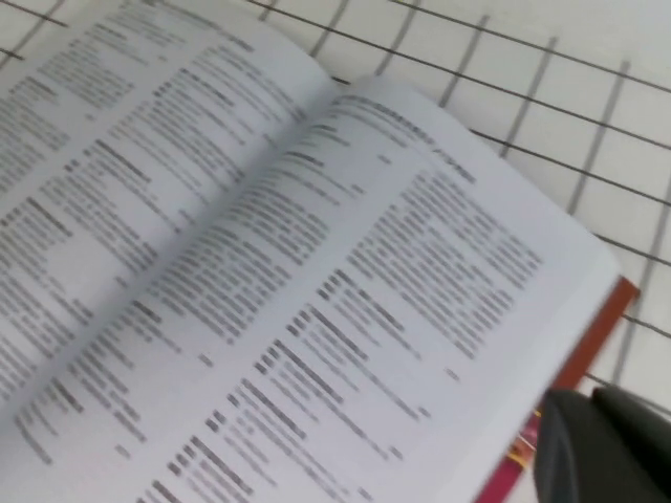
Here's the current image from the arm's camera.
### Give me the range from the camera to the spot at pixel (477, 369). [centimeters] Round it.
32

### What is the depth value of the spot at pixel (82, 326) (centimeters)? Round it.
33

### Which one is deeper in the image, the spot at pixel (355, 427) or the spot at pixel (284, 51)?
spot at pixel (284, 51)

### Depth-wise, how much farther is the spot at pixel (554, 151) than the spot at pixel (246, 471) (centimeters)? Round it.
12

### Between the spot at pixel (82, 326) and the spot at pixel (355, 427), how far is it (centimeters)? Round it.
15

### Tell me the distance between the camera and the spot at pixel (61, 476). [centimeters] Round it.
28

